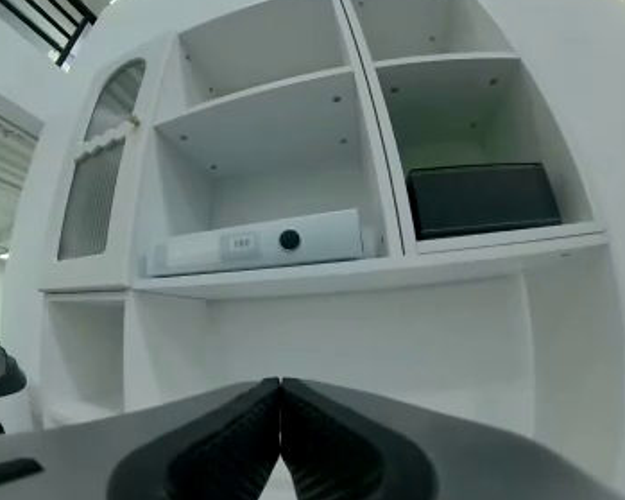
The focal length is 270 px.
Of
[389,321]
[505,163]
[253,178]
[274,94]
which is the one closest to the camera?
[505,163]

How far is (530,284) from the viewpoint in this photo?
485mm

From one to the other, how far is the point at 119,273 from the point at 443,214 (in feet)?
1.567

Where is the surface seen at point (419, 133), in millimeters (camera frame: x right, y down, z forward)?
(236, -251, 550)

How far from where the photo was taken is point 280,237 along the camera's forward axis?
1.100 ft

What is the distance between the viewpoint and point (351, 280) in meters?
0.375

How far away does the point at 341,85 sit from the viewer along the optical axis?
422 millimetres

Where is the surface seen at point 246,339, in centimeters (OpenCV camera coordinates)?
(-14.4, 19.9, 56.6)

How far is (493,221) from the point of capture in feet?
1.012

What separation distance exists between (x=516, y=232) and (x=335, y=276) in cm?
23.4

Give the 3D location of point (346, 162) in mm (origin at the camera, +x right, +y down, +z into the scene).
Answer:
(82, -207, 624)

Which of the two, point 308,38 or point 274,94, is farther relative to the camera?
point 308,38

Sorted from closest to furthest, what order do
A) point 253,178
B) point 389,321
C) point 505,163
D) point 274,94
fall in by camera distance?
point 505,163 < point 274,94 < point 389,321 < point 253,178

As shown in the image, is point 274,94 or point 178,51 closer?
point 274,94

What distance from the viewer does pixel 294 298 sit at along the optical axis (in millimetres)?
571

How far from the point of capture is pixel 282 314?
0.567 metres

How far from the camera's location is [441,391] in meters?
0.480

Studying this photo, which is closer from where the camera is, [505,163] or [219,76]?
[505,163]

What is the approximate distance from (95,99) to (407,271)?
0.830 meters

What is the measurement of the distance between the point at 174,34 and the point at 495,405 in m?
1.122

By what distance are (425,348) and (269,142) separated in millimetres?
533

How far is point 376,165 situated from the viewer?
0.345 m

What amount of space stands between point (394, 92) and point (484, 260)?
32.5 centimetres
